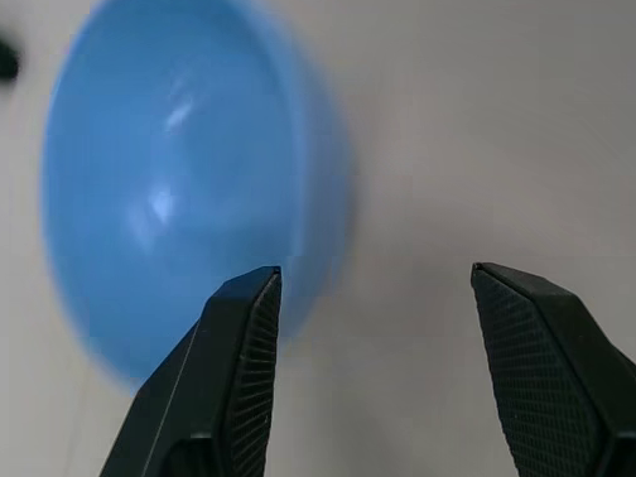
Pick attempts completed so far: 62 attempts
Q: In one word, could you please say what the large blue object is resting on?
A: Surface
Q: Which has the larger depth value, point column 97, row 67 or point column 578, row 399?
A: point column 97, row 67
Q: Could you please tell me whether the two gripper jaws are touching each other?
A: No, the two jaws are apart.
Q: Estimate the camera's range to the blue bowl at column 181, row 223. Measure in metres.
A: 0.219m
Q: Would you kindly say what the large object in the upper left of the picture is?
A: A blue bowl
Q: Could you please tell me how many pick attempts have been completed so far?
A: 62 attempts
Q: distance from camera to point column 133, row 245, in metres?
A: 0.227m
